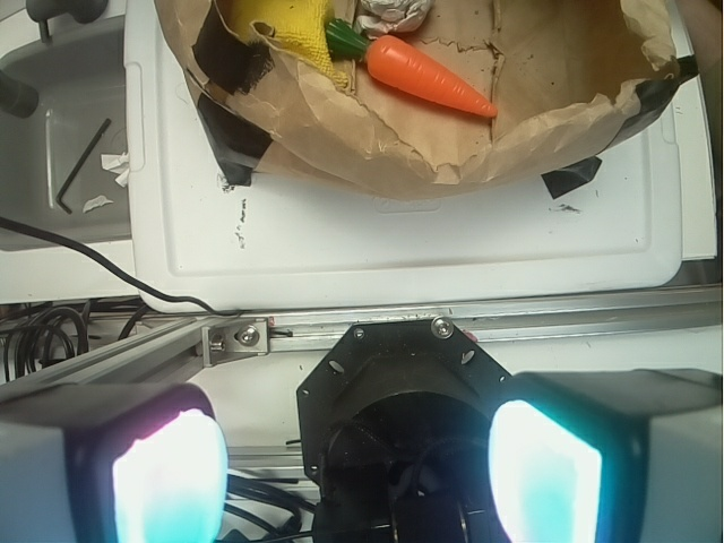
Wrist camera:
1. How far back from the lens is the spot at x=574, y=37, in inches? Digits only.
10.2
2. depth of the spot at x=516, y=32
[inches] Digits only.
10.5
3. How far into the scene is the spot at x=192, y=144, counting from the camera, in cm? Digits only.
30.0
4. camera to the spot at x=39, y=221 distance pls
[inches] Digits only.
15.4
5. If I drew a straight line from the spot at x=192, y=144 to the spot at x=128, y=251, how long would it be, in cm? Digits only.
11.8
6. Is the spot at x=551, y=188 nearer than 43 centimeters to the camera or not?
Yes.
